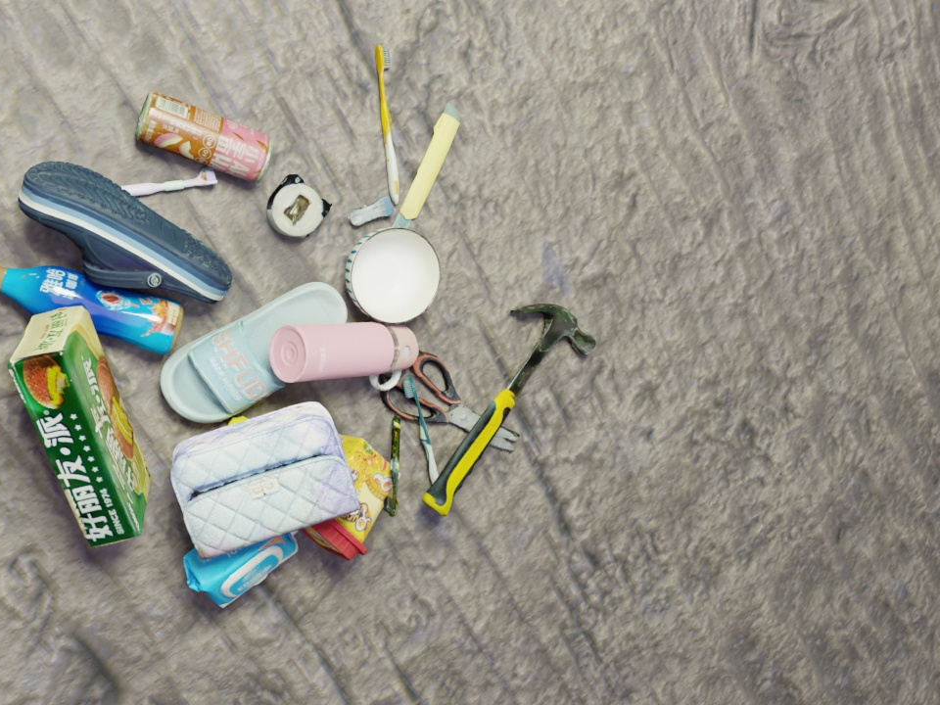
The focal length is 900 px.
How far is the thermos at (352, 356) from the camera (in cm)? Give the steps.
Edge pixels: (269, 356), (418, 344)
Physical span across the line of sight: about 17.9 cm
Apparent span = sqrt((418 - 269)^2 + (356 - 344)^2) = 149 px
Depth = focal length * physical span / apparent span = 900 * 17.9 / 149 = 108.1 cm
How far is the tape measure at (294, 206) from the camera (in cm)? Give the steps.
Edge pixels: (274, 190), (317, 228)
Physical span across the line of sight: about 6.9 cm
Apparent span = sqrt((317 - 274)^2 + (228 - 190)^2) = 57 px
Depth = focal length * physical span / apparent span = 900 * 6.9 / 57 = 108.9 cm
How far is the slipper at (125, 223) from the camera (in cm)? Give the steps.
Edge pixels: (25, 172), (216, 302)
Physical span across the line of sight: about 25.2 cm
Apparent span = sqrt((216 - 25)^2 + (302 - 172)^2) = 231 px
Depth = focal length * physical span / apparent span = 900 * 25.2 / 231 = 98.2 cm
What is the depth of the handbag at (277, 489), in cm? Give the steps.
Edge pixels: (178, 503), (343, 451)
Physical span across the line of sight: about 19.2 cm
Apparent span = sqrt((343 - 178)^2 + (503 - 451)^2) = 173 px
Depth = focal length * physical span / apparent span = 900 * 19.2 / 173 = 99.9 cm
